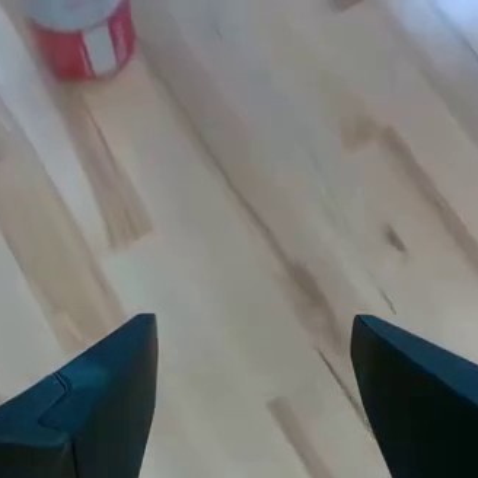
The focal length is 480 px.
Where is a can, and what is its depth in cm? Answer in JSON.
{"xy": [83, 28], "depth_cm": 27.3}
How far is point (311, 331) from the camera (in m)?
0.296
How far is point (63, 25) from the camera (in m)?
0.267
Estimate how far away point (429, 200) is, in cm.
32.3
